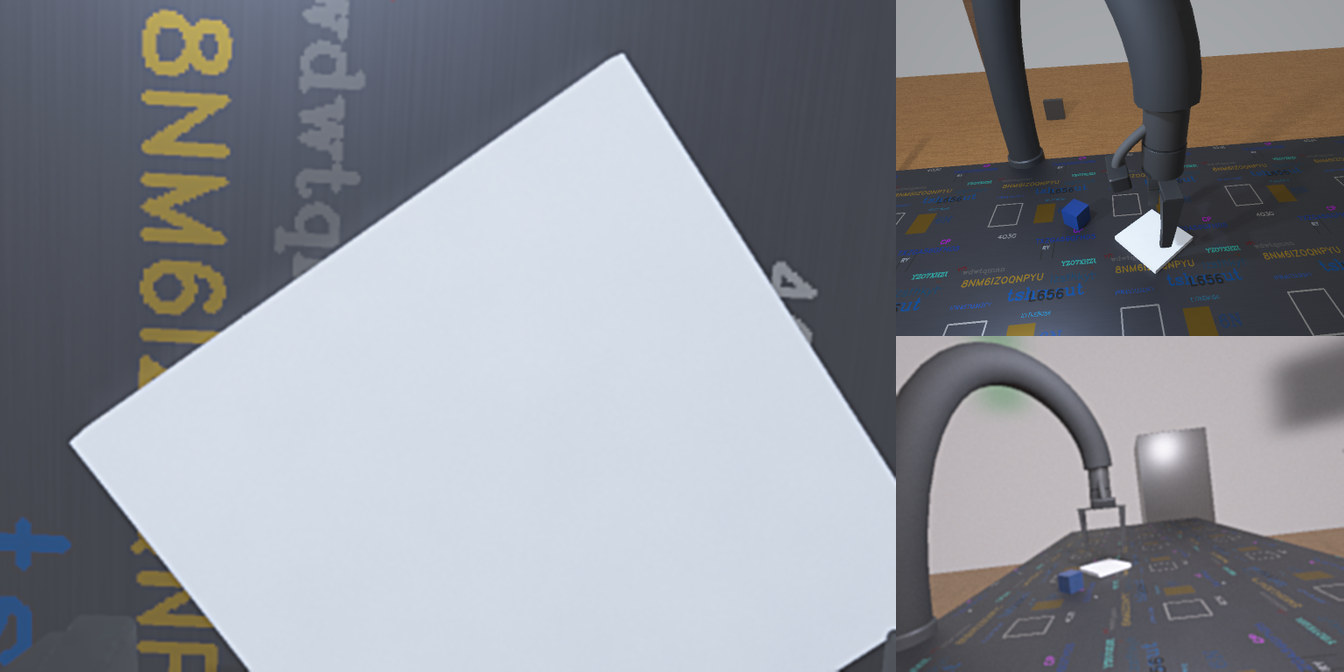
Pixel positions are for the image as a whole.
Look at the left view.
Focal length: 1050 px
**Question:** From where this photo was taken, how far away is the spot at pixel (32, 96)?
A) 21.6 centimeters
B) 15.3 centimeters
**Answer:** B

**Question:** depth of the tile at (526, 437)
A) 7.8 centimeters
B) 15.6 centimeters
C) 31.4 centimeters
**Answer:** B

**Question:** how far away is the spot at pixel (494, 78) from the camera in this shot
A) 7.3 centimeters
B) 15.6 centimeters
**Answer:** B

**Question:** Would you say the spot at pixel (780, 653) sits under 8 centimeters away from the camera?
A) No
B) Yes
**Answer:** A

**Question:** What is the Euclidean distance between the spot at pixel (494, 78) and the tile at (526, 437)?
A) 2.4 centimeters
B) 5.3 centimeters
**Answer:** B

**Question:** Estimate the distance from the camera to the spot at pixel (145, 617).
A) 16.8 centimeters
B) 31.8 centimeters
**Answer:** A

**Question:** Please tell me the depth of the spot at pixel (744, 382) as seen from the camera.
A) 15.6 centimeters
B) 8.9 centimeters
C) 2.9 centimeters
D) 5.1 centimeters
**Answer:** A

